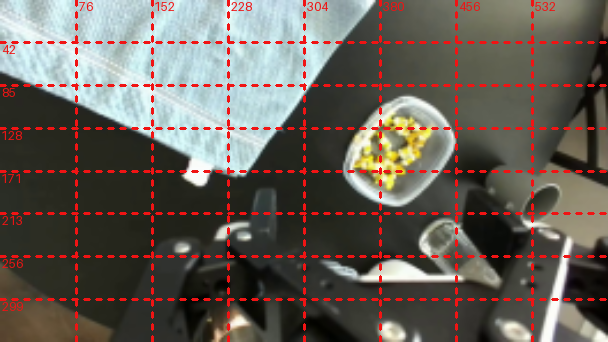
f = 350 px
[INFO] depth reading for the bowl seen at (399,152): 622 mm
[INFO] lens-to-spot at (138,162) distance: 498 mm
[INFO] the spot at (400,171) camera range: 655 mm
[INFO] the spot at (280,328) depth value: 101 mm
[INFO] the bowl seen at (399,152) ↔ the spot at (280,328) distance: 555 mm
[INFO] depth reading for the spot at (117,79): 420 mm
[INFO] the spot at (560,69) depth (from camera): 745 mm
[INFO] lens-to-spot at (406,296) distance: 90 mm
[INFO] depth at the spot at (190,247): 108 mm
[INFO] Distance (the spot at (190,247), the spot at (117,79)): 390 mm
